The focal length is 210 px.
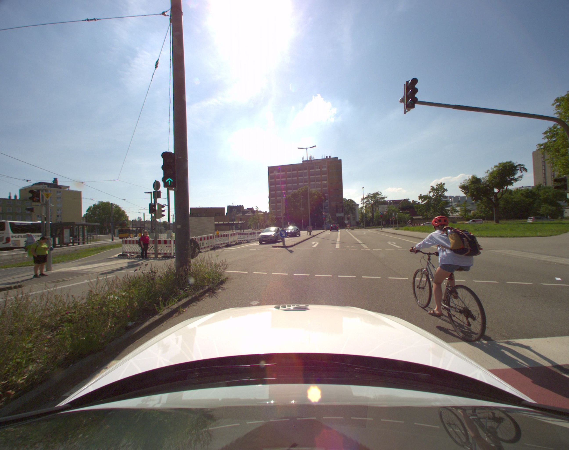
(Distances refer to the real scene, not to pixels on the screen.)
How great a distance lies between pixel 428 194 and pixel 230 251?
84.1 m

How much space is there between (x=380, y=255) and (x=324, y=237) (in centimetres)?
1572

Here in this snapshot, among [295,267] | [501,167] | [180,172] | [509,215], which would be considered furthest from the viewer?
[509,215]

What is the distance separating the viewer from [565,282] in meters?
5.34

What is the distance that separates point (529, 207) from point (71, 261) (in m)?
116

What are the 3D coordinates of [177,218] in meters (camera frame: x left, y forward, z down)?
(2.71, 5.20, -0.12)

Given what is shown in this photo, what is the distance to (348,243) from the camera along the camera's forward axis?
16.6 metres

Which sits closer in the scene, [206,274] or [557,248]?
[206,274]

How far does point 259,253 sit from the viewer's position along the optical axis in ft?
39.1

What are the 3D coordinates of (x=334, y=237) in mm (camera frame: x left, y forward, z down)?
(-5627, 25941, 1615)

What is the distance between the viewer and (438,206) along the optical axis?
250 feet

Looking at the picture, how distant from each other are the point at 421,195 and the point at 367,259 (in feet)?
277

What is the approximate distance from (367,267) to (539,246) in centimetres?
1118

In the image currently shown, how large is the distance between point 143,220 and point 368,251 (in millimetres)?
66728

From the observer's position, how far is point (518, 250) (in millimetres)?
10740

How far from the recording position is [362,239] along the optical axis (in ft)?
70.0

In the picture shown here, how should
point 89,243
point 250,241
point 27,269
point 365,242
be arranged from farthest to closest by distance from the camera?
point 89,243 > point 250,241 > point 365,242 > point 27,269

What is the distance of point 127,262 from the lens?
437 inches

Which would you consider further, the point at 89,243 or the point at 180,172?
the point at 89,243

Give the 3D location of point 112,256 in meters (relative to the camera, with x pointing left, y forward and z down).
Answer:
(11.31, 13.72, 2.07)

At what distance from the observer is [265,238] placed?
19.1 metres

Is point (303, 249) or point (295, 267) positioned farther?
point (303, 249)

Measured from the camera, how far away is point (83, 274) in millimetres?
8372
